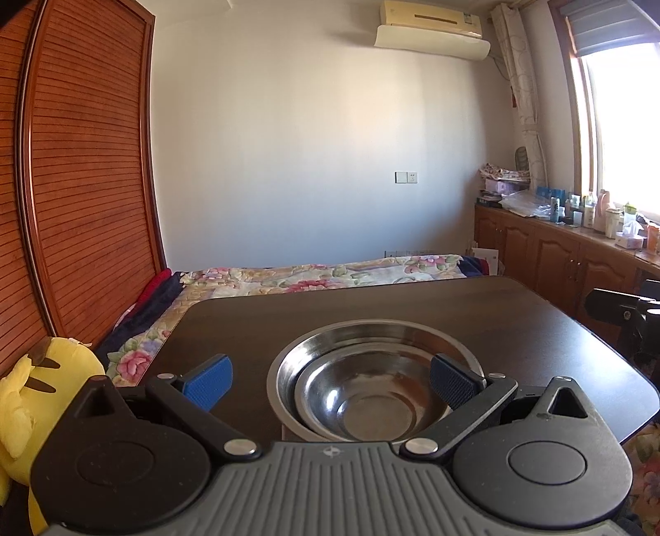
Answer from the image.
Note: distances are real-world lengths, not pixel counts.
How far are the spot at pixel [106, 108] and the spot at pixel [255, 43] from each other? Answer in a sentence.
Measured point to point, the spot at pixel [106, 108] and the spot at pixel [255, 43] are 140.5 cm apart.
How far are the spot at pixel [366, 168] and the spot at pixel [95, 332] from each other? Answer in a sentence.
Measured point to point, the spot at pixel [366, 168] and the spot at pixel [95, 332] are 182.1 cm apart.
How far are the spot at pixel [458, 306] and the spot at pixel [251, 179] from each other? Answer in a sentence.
Measured point to point, the spot at pixel [458, 306] and the spot at pixel [251, 179] are 181.1 cm apart.
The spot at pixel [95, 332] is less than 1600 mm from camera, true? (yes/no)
Yes.
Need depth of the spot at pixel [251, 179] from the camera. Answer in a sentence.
In this image, the depth of the spot at pixel [251, 179] is roughly 193.4 cm.
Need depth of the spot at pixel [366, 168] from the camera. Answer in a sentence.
The range from the camera to the spot at pixel [366, 168] is 196.5 cm.
